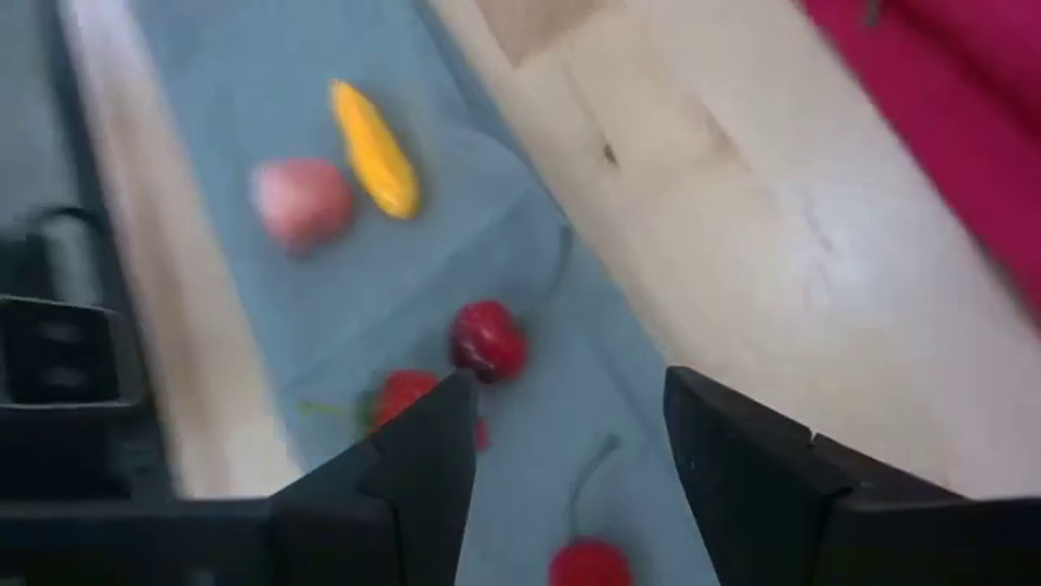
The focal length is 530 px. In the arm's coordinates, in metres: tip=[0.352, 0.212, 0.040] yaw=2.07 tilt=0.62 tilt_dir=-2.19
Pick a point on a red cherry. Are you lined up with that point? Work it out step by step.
Red cherry: at (490, 344)
Going straight down, the gripper lands at: (605, 388)
Error right in the image ≈ -0.030 m
Error up in the image ≈ 0.013 m
Image right, in the arm's axes = (cos(yaw), sin(yaw)) = (cos(2.07), sin(2.07)) = (-0.479, 0.878)
Image up, in the arm's axes = (-sin(yaw), cos(yaw)) = (-0.878, -0.479)
Move = error right * image right + error up * image up = -0.030 * (-0.479, 0.878) + 0.013 * (-0.878, -0.479) = (0.003, -0.033) m
Target = tip + move = (0.352, 0.212) + (0.003, -0.033) = (0.355, 0.179) m
Distance to move = sqrt(0.003^2 + (-0.033)^2) = 0.033 m
Lined up (within 0.02 m)? 0.033 >= 0.02, so no
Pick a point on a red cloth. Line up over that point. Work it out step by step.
Red cloth: at (952, 111)
Going straight down, the gripper lands at: (605, 388)
Error right in the image ≈ 0.096 m
Error up in the image ≈ 0.073 m
Image right, in the arm's axes = (cos(yaw), sin(yaw)) = (cos(2.07), sin(2.07)) = (-0.479, 0.878)
Image up, in the arm's axes = (-sin(yaw), cos(yaw)) = (-0.878, -0.479)
Move = error right * image right + error up * image up = 0.096 * (-0.479, 0.878) + 0.073 * (-0.878, -0.479) = (-0.110, 0.049) m
Target = tip + move = (0.352, 0.212) + (-0.110, 0.049) = (0.242, 0.261) m
Distance to move = sqrt((-0.110)^2 + 0.049^2) = 0.120 m
Already lined up (within 0.02 m)? 0.120 >= 0.02, so no
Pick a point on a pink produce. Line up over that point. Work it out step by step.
Pink produce: at (301, 189)
Going straight down, the gripper lands at: (605, 388)
Error right in the image ≈ -0.097 m
Error up in the image ≈ 0.065 m
Image right, in the arm's axes = (cos(yaw), sin(yaw)) = (cos(2.07), sin(2.07)) = (-0.479, 0.878)
Image up, in the arm's axes = (-sin(yaw), cos(yaw)) = (-0.878, -0.479)
Move = error right * image right + error up * image up = -0.097 * (-0.479, 0.878) + 0.065 * (-0.878, -0.479) = (-0.011, -0.116) m
Target = tip + move = (0.352, 0.212) + (-0.011, -0.116) = (0.341, 0.096) m
Distance to move = sqrt((-0.011)^2 + (-0.116)^2) = 0.117 m
Already lined up (within 0.02 m)? 0.117 >= 0.02, so no
